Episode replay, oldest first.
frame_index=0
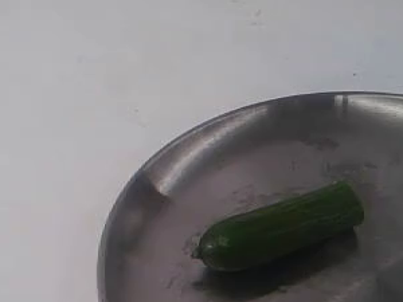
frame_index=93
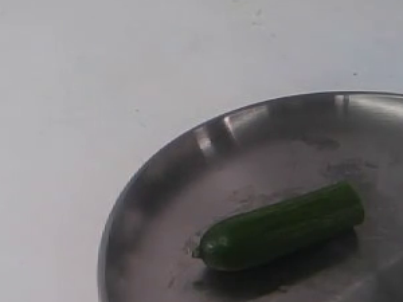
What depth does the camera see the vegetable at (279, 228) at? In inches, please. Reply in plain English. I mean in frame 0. Looks like 12.0 inches.
